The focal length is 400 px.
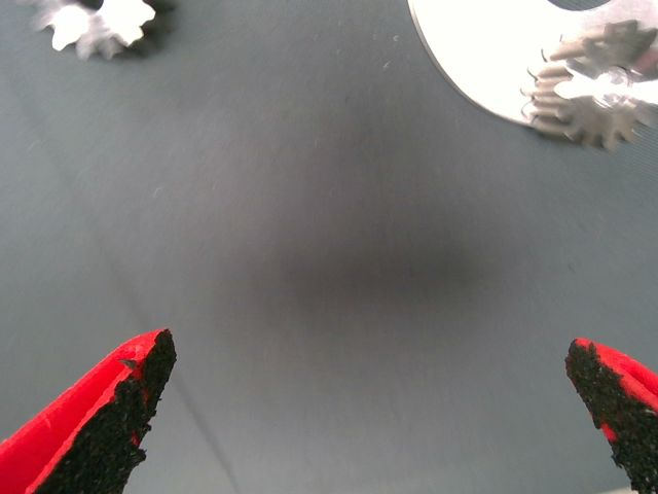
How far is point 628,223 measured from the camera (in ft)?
0.667

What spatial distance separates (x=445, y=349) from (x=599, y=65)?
15.3 cm

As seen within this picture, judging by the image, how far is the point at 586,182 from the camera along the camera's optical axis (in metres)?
0.193

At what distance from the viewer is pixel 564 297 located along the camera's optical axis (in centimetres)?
21.7

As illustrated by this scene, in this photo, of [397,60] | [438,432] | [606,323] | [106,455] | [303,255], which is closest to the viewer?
[106,455]

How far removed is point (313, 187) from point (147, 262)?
8.9cm

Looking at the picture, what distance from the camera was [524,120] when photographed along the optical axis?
0.178m

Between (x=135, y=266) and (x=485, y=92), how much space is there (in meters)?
0.182

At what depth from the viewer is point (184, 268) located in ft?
0.650

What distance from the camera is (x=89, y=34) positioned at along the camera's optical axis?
0.517 ft

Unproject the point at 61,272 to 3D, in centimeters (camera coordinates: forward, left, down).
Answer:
(19.5, 13.5, 1.0)

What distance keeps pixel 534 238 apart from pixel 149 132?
0.623 ft

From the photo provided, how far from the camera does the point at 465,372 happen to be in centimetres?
23.2

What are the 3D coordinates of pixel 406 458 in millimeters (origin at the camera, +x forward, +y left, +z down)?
(254, -45, 131)

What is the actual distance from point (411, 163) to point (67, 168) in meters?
0.155

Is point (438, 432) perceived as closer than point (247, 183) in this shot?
No

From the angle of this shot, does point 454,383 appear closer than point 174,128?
No

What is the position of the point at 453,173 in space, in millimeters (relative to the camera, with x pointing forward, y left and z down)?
(188, -56, -37)

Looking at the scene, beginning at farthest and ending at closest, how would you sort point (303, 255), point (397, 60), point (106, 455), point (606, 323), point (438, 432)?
1. point (438, 432)
2. point (606, 323)
3. point (303, 255)
4. point (397, 60)
5. point (106, 455)

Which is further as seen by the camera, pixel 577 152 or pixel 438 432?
pixel 438 432

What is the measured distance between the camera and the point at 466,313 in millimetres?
217

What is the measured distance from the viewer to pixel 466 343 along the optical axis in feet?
0.736

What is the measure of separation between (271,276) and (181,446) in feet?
0.417
